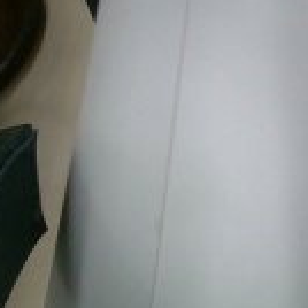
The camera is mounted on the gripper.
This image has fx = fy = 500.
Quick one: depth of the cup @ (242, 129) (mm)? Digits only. 74
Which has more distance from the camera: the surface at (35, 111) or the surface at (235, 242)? surface at (35, 111)
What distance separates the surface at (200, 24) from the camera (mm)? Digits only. 70
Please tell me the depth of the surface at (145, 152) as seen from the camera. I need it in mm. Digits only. 77
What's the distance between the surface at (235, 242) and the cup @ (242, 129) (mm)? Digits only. 16
